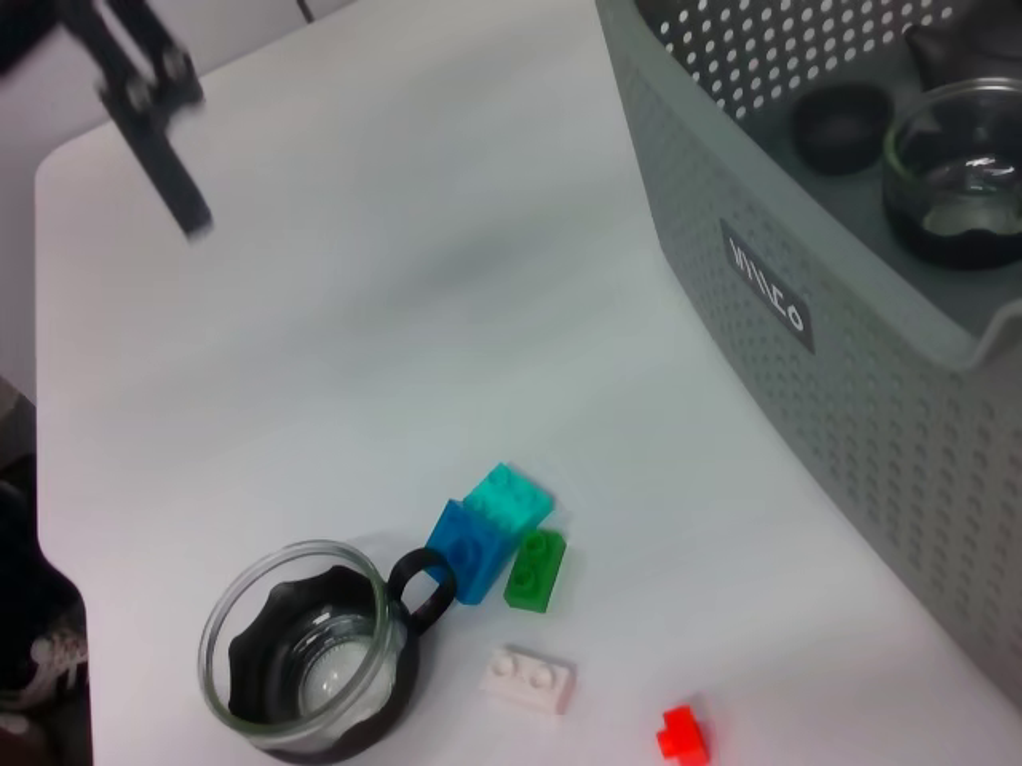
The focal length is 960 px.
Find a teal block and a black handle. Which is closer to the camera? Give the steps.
Teal block: at (505, 495), depth ~ 41.0 cm
Black handle: at (423, 559), depth ~ 37.1 cm
Compare the depths: 37.1 < 41.0
Closer to the camera: black handle
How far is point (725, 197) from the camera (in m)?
0.31
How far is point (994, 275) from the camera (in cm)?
41.0
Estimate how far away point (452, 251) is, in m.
0.53
